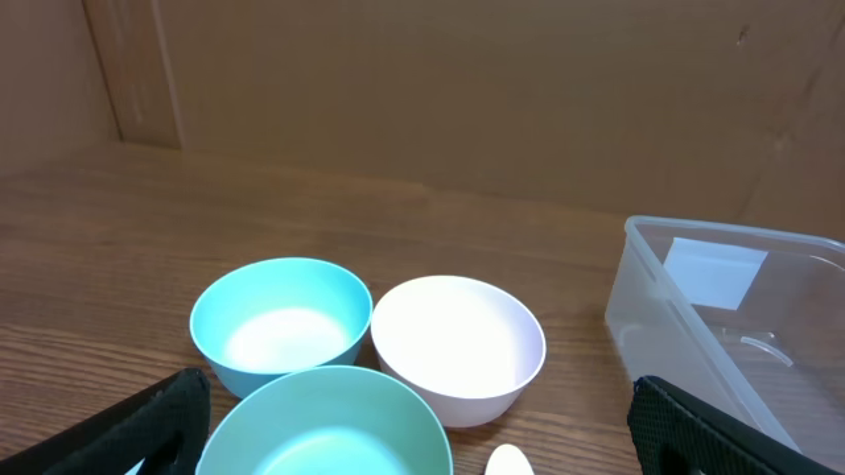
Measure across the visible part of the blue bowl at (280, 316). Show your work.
Physical span ≈ 11.8 cm
Edges: (197, 345), (369, 293)
Apparent span = √((369 − 197)² + (345 − 293)²) = 180 px
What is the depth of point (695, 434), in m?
0.074
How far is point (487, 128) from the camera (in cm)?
57.0
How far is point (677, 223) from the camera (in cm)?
35.1
